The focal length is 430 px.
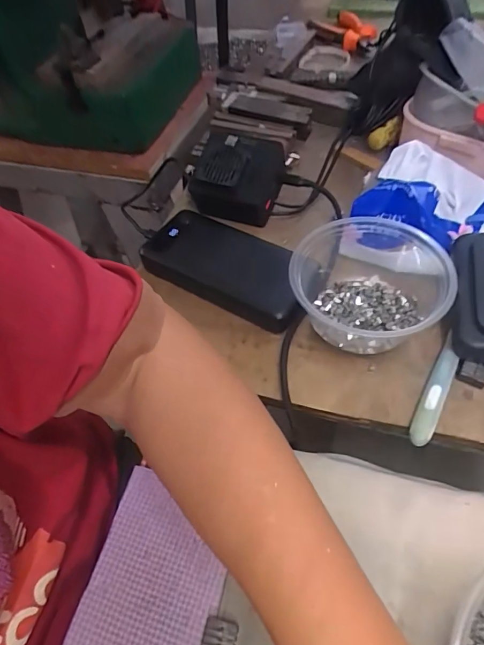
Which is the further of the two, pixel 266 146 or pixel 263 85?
pixel 263 85

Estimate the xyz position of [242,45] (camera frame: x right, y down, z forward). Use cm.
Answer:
(0.4, -130.8, 200.7)

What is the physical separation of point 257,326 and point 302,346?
4.1 centimetres

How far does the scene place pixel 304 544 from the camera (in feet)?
0.567

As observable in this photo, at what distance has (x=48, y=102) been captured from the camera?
54.3 centimetres

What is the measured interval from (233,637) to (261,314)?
216 millimetres

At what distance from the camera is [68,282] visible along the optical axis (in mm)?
199

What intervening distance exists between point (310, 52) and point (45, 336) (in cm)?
61.7

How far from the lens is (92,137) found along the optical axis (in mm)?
560

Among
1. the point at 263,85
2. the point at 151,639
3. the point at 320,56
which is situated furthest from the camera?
the point at 320,56

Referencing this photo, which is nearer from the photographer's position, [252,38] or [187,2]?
[187,2]

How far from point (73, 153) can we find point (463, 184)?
48.2 cm

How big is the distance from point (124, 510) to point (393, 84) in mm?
473

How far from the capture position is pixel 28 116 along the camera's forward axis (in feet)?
1.868

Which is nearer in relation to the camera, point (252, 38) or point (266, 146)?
point (266, 146)

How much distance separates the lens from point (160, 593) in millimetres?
273

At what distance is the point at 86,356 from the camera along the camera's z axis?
0.638 ft

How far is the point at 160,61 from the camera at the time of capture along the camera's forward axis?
2.056ft

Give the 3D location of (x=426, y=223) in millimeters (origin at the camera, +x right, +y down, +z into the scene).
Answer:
(153, -82, 353)

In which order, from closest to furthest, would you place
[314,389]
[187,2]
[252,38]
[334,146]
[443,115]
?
[314,389] < [443,115] < [334,146] < [187,2] < [252,38]

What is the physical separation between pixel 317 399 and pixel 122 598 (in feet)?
0.601

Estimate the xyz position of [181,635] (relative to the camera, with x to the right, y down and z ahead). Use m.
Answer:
(-0.037, 0.190, 0.259)

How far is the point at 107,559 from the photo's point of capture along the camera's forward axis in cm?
28.7
